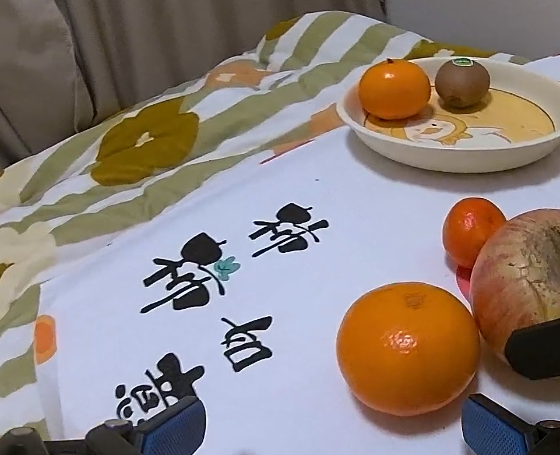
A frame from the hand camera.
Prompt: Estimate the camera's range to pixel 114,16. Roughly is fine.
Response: 43 inches

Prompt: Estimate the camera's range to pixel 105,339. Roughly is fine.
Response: 10 inches

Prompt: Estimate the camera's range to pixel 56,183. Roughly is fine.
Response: 37 inches

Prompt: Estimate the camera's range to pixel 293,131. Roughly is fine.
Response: 31 inches

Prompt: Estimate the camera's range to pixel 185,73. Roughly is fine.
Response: 51 inches

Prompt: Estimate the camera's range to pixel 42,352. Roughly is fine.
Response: 10 inches

